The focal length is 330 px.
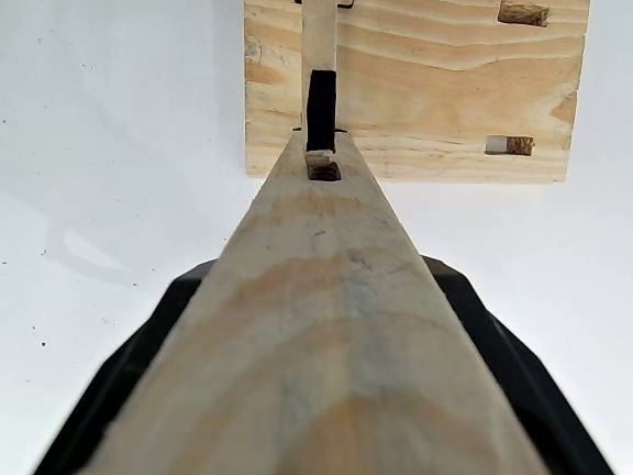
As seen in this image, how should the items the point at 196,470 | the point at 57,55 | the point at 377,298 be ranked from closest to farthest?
the point at 196,470 < the point at 377,298 < the point at 57,55

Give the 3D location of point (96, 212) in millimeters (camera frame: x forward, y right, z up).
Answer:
(240, -158, 18)

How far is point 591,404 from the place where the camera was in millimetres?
303

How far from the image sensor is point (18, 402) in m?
0.263

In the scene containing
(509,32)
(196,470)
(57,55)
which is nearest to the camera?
(196,470)

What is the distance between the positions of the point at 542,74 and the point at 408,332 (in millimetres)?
183

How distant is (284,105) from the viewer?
6.95 inches

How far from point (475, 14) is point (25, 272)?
32.9 centimetres

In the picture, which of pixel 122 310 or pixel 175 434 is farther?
pixel 122 310

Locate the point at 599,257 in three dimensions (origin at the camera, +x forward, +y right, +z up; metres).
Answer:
(0.276, 0.235, -0.017)

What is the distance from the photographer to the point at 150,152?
23.5cm

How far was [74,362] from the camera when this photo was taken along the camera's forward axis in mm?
260

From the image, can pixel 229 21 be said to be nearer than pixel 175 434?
No

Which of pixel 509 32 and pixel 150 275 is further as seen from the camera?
pixel 150 275

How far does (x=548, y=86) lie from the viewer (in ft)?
0.574

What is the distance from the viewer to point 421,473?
0.131 ft

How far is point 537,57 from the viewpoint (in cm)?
17.1

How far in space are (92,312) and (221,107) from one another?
182 millimetres

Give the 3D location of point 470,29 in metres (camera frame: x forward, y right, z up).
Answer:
(0.164, 0.074, 0.100)

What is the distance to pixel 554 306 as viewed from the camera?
0.923 feet

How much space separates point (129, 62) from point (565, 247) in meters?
0.354

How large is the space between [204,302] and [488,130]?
6.80 inches
